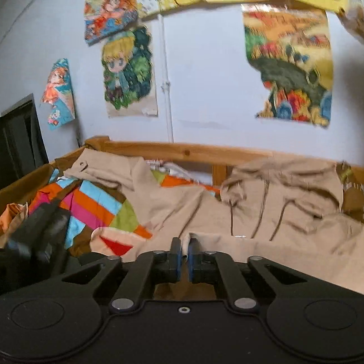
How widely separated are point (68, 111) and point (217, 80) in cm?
66.2

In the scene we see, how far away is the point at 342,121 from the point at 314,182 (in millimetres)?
248

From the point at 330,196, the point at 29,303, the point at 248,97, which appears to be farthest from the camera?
the point at 248,97

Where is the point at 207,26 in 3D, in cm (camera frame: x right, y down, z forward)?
(7.6, -48.6, 51.8)

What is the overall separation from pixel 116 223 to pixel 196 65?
0.55 metres

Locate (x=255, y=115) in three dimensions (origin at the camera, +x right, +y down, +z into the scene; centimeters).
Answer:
(22.4, -20.8, 59.6)

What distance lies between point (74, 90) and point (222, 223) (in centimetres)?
89.8

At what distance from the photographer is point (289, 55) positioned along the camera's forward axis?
457 mm

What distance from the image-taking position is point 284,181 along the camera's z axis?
49.5 centimetres

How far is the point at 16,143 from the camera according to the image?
1159mm

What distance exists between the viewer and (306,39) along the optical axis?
41.1 centimetres

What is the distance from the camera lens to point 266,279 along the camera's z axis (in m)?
0.07

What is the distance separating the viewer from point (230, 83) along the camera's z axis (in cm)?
58.2

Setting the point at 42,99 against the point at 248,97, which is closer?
the point at 248,97

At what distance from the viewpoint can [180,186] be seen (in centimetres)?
62.6

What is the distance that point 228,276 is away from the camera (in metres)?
0.07

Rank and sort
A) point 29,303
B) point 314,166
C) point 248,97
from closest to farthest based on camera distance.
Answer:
point 29,303 → point 314,166 → point 248,97

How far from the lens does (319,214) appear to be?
39.8 centimetres

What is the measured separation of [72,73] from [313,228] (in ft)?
3.66

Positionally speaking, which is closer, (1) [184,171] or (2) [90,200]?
(2) [90,200]

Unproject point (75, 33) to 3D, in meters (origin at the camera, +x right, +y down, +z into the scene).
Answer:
(-0.501, -0.704, 0.705)

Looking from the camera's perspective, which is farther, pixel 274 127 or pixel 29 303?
pixel 274 127

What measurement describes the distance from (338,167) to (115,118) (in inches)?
32.51
